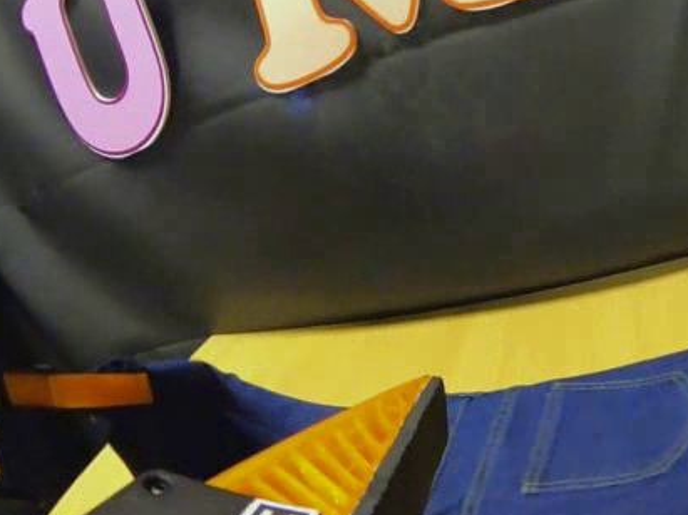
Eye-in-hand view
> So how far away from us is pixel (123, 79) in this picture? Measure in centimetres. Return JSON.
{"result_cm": 59.4}
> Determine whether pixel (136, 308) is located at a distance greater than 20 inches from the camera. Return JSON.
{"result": true}
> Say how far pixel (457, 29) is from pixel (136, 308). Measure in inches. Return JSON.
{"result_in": 29.8}
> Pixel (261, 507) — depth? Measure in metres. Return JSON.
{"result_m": 0.092}
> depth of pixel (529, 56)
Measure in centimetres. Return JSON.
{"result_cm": 42.6}
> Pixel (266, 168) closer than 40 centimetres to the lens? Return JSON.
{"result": false}
